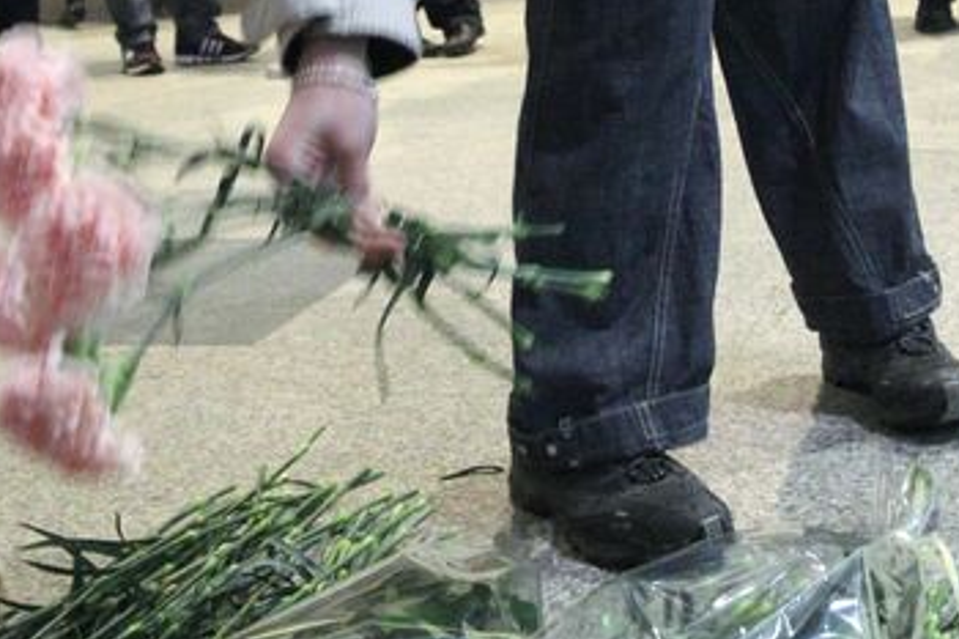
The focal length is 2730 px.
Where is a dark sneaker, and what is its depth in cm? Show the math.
Pixel: (620, 505)
Opposite edges: (511, 489), (735, 527)
Size in pixels = sqrt((735 - 511)**2 + (527 - 489)**2) = 227 px
Physical size ~ 19.0 cm
Distance from the camera = focal length * physical size / size in pixels = 2730 * 19.0 / 227 = 228.5 cm
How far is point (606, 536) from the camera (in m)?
2.25
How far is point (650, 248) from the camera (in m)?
2.37
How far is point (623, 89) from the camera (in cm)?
231.7
